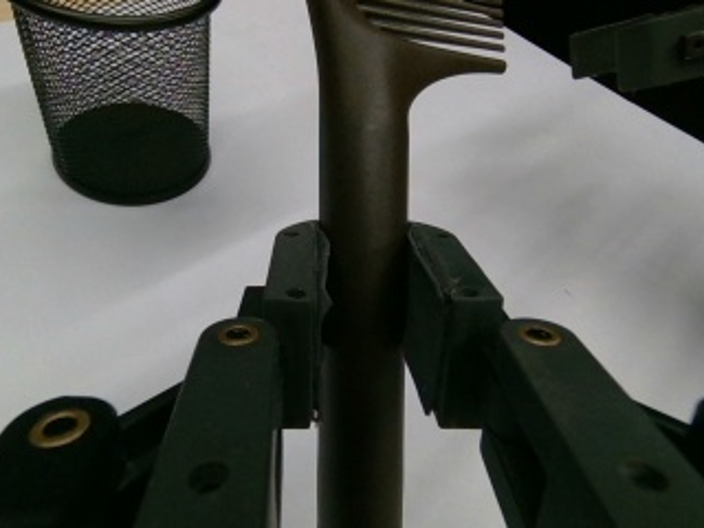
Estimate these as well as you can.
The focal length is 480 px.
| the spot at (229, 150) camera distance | 287 mm |
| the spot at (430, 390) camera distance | 79 mm |
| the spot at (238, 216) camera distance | 256 mm |
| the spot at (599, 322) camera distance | 272 mm |
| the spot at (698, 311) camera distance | 298 mm |
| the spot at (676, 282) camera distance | 310 mm |
